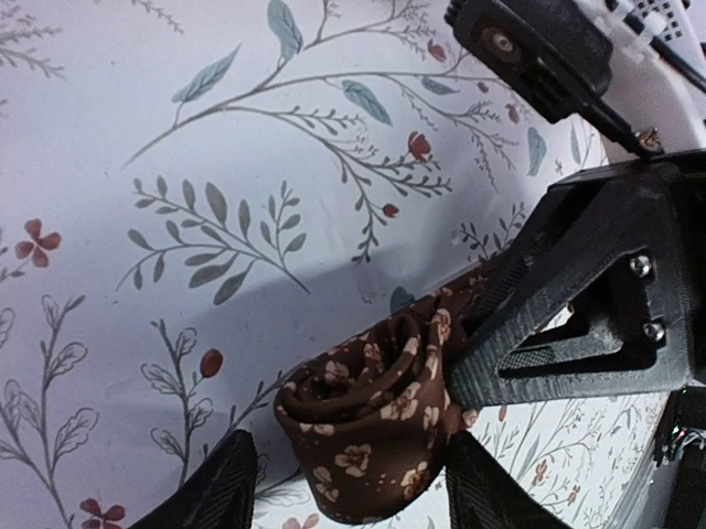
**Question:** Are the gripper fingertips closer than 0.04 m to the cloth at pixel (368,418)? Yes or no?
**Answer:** Yes

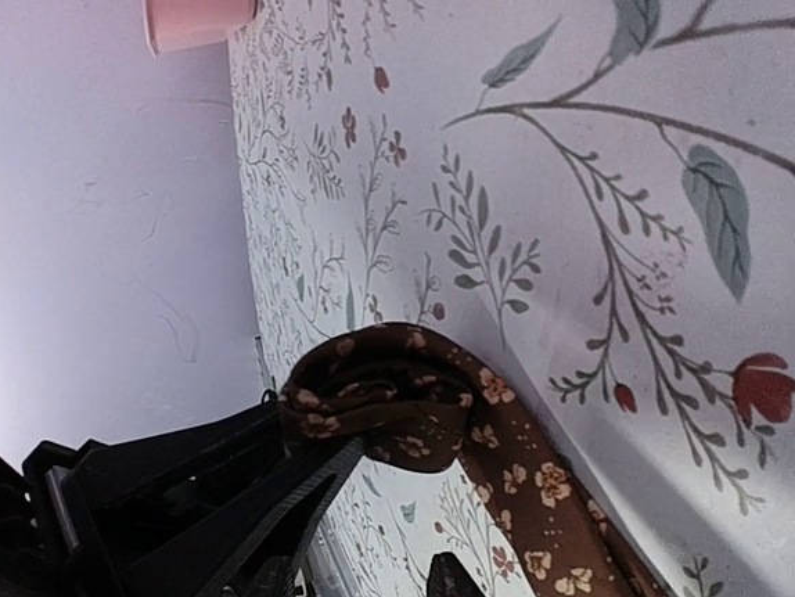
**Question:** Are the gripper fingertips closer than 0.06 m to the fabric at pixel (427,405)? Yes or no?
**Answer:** Yes

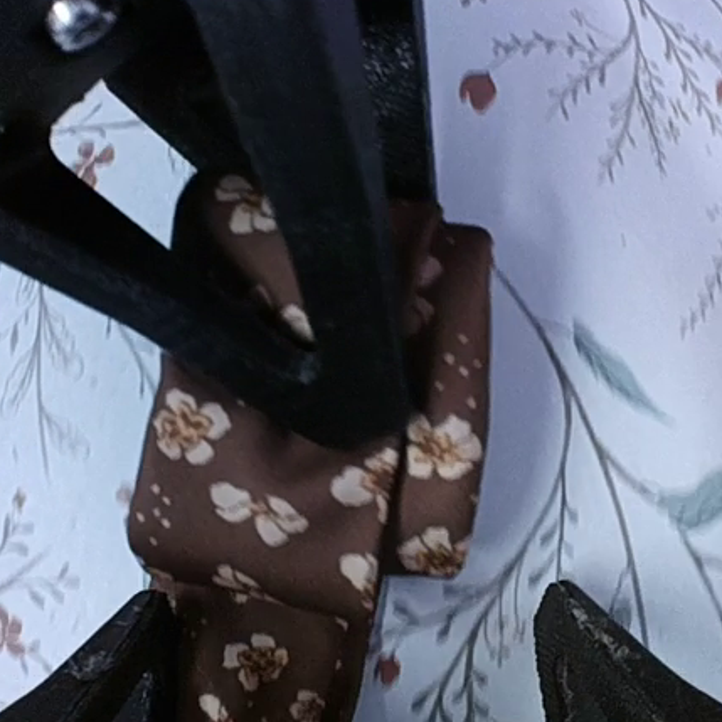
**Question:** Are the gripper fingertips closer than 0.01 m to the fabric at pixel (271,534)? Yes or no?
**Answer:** No

